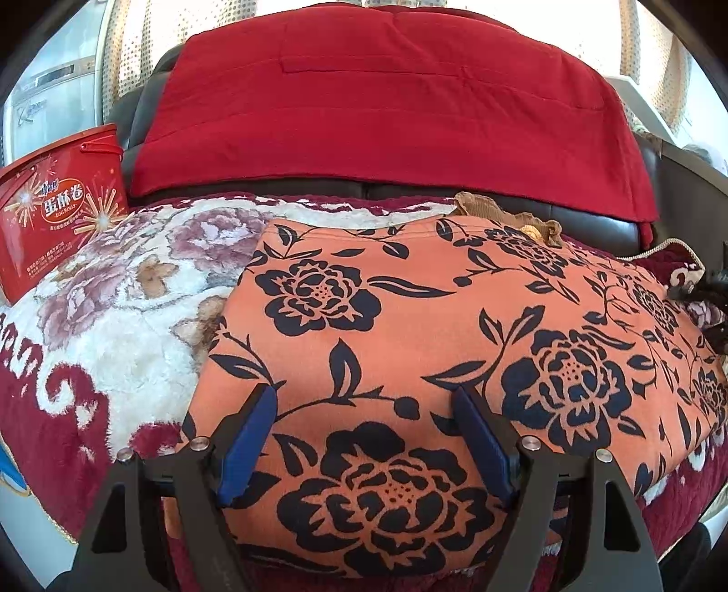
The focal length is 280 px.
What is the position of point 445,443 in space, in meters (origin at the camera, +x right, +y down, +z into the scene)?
(0.033, 0.053, 0.100)

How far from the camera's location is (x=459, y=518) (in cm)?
7.5

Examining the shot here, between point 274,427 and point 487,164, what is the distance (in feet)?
1.629

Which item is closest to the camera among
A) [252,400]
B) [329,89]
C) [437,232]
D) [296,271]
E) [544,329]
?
[252,400]

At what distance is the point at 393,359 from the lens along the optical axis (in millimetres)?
132

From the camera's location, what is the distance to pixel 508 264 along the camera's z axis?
0.175m

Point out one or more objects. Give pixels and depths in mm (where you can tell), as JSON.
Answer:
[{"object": "plush floral blanket", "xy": [114, 328]}, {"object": "red tin", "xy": [55, 214]}, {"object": "red cloth", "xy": [387, 105], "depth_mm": 394}]

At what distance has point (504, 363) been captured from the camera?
12.0cm

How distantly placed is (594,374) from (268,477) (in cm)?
15.9

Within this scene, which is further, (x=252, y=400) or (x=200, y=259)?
(x=200, y=259)

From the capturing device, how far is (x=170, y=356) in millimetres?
147

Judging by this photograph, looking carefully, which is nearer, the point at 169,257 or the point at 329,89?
the point at 169,257

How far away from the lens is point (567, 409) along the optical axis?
96mm

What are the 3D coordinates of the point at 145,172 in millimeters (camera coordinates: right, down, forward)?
(-464, -294, 404)

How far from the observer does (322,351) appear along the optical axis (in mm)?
137

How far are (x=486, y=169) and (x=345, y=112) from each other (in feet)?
0.868

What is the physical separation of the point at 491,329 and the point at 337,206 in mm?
281

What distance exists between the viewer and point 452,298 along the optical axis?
0.157m
